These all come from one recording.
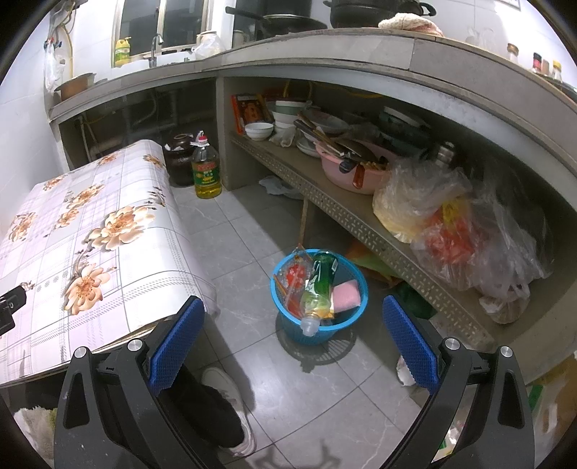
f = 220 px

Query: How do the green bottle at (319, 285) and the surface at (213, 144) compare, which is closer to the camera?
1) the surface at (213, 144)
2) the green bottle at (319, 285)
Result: 2
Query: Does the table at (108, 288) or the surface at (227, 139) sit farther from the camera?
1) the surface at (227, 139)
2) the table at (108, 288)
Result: 1
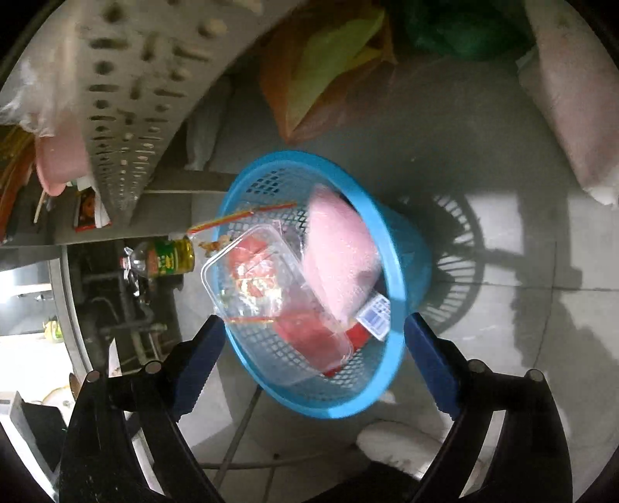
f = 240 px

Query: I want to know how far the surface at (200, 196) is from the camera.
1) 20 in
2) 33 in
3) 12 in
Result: 2
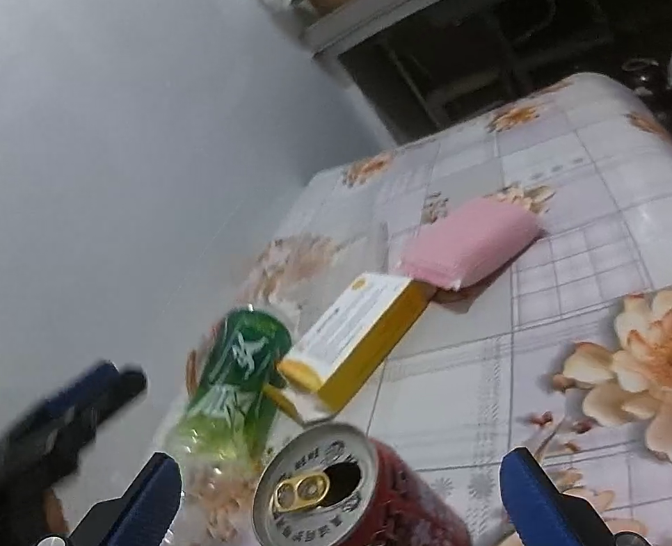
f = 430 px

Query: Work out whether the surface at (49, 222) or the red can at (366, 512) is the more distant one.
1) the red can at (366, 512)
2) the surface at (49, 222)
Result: 2
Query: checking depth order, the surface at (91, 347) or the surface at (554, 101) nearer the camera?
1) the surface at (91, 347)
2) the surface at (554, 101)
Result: 1
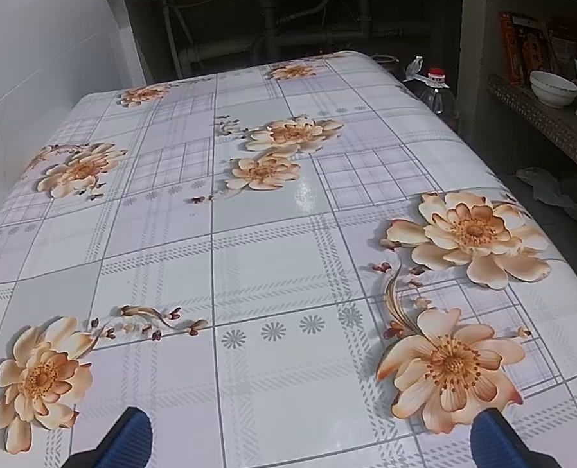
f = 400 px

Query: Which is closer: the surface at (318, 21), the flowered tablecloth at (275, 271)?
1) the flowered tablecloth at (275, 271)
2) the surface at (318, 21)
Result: 1
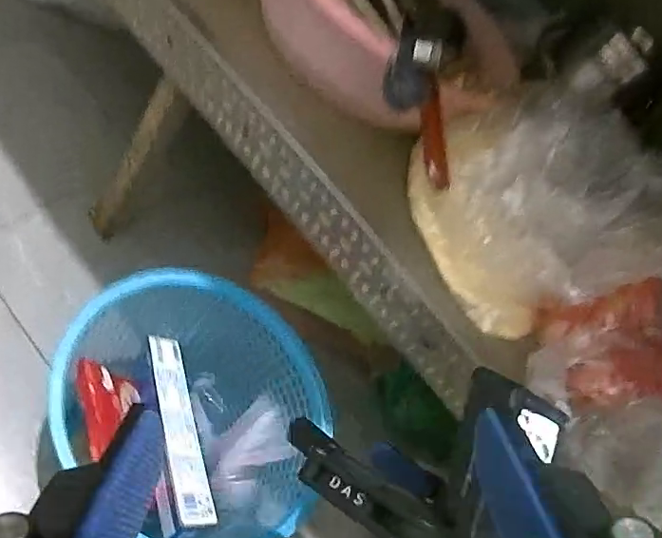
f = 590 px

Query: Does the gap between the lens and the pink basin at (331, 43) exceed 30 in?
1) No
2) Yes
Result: 1
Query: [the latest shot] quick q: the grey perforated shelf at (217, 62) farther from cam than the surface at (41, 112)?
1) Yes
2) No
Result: 2
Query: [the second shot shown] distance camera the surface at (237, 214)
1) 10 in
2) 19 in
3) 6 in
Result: 1
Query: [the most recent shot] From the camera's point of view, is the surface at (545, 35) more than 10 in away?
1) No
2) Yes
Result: 2
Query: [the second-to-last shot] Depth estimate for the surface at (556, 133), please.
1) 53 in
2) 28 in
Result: 2
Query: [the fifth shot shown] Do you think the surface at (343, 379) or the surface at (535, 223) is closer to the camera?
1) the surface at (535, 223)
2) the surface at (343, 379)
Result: 1
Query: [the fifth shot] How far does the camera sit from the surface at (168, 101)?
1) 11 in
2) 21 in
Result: 2
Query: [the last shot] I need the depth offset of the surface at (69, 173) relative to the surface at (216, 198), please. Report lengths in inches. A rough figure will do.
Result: -5 in
